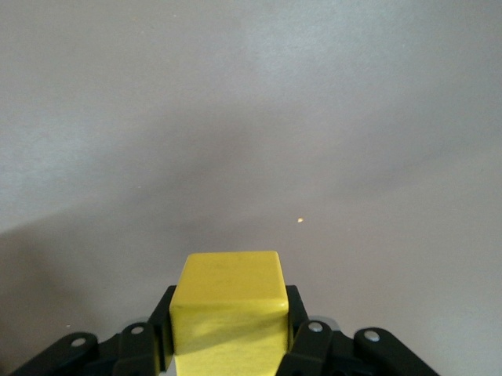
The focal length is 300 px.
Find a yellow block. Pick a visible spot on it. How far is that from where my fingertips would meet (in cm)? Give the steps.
Where the fingertips would meet: pixel (232, 299), depth ≈ 16.4 cm
Yellow block: pixel (229, 307), depth ≈ 12.9 cm
Ahead = object depth - fingertip depth = 12.9 - 16.4 = -3.5 cm
Right of the fingertips ≈ 0.1 cm
Down from the fingertips ≈ -0.9 cm
Distance = √(ahead² + right² + down²) = √((-3.5)² + 0.1² + (-0.9)²) = 3.6 cm
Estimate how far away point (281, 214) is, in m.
0.327
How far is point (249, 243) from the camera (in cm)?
33.8
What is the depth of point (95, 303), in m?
0.362
